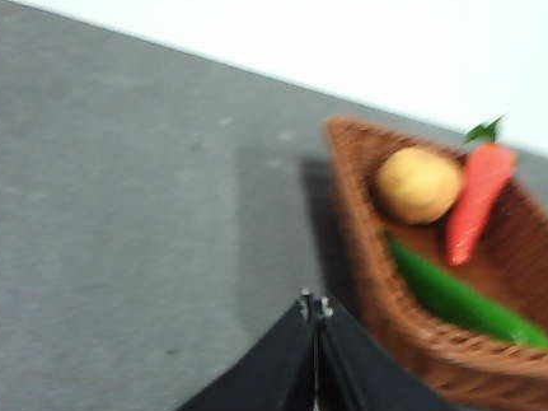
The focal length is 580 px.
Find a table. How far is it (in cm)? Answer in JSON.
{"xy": [92, 209], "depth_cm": 37.7}
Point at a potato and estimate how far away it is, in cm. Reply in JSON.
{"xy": [417, 182], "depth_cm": 45.7}
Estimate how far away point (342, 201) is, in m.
0.41
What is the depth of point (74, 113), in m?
0.48
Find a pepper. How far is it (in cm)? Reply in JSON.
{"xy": [459, 299], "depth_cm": 36.8}
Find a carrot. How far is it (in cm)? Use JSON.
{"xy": [478, 201], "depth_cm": 48.8}
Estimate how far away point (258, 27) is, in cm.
72.4
